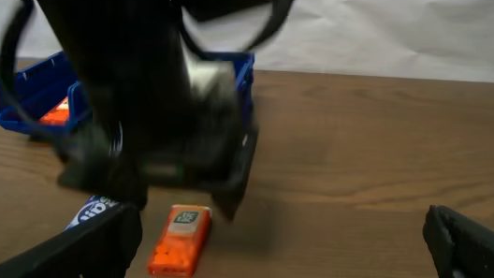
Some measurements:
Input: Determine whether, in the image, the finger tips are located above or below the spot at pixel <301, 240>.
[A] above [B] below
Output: [A]
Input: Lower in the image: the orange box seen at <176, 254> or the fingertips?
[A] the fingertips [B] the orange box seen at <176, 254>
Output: [B]
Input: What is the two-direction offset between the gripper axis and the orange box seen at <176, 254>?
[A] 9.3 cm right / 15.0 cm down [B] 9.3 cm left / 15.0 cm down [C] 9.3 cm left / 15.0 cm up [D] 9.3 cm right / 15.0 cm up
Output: [B]
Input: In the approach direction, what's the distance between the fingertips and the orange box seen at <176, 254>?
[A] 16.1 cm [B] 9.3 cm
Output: [B]
